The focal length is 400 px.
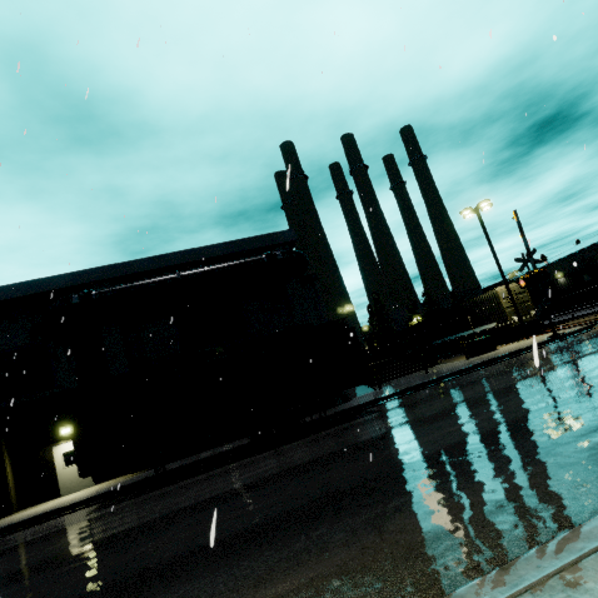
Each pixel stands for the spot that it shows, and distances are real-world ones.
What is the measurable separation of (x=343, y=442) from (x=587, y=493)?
323 inches

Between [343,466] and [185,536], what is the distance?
3.46m

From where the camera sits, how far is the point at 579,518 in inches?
146

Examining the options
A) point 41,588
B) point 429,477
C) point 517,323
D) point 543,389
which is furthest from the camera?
point 517,323

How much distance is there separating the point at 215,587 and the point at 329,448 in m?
6.95

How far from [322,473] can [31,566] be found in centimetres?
667

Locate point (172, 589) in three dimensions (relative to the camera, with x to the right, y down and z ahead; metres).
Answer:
(-1.63, 3.80, 5.28)

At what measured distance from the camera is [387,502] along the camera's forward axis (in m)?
5.82

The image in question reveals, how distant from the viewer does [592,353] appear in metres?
13.3

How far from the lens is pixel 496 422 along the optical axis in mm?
8345

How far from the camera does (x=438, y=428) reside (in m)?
9.54

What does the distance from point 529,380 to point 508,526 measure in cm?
939

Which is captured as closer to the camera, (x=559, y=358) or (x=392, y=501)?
(x=392, y=501)

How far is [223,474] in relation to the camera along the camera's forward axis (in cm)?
1295

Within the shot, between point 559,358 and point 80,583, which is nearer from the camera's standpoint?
point 80,583

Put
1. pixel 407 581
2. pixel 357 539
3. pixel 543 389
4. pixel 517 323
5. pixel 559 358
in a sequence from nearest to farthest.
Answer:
pixel 407 581 → pixel 357 539 → pixel 543 389 → pixel 559 358 → pixel 517 323

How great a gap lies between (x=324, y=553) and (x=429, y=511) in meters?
1.43

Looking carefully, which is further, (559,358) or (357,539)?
(559,358)

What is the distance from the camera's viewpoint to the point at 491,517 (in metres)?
4.32

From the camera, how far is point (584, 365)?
37.7 feet

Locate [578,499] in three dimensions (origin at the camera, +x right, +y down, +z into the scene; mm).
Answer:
(2986, 2146, 4050)

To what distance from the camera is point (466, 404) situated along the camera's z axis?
11452 mm

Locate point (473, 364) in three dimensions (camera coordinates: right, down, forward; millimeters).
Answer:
(9076, 3444, 20079)
